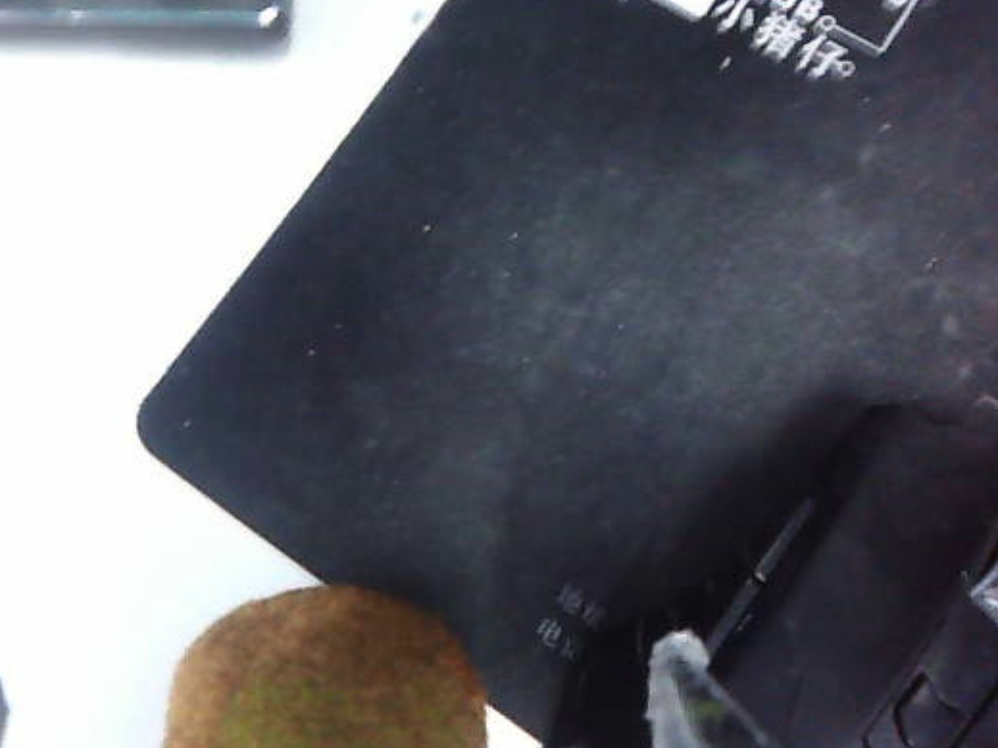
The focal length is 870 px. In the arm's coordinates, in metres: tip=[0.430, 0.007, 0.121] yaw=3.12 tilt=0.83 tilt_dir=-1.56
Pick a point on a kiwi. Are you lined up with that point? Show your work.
Kiwi: at (322, 689)
Where the gripper would land if lowered straight down: (362, 634)
Error right in the image ≈ -0.006 m
Error up in the image ≈ -0.008 m
Image right, in the arm's axes = (cos(yaw), sin(yaw)) = (cos(3.12), sin(3.12)) = (-1.000, 0.022)
Image up, in the arm's axes = (-sin(yaw), cos(yaw)) = (-0.022, -1.000)
Move = error right · image right + error up · image up = -0.006 · (-1.000, 0.022) + (-0.008) · (-0.022, -1.000) = (0.006, 0.008) m
Target = tip + move = (0.430, 0.007) + (0.006, 0.008) = (0.436, 0.015) m
Distance to move = √(0.006² + 0.008²) = 0.010 m
Lined up (within 0.02 m)? 0.010 < 0.02, so yes
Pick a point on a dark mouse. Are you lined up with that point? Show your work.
Dark mouse: at (877, 633)
Where the gripper would land if lowered straight down: (362, 634)
Error right in the image ≈ 0.084 m
Error up in the image ≈ 0.002 m
Image right, in the arm's axes = (cos(yaw), sin(yaw)) = (cos(3.12), sin(3.12)) = (-1.000, 0.022)
Image up, in the arm's axes = (-sin(yaw), cos(yaw)) = (-0.022, -1.000)
Move = error right · image right + error up · image up = 0.084 · (-1.000, 0.022) + 0.002 · (-0.022, -1.000) = (-0.084, 0.000) m
Target = tip + move = (0.430, 0.007) + (-0.084, 0.000) = (0.346, 0.007) m
Distance to move = √((-0.084)² + 0.000²) = 0.084 m
Lined up (within 0.02 m)? 0.084 ≥ 0.02, so no
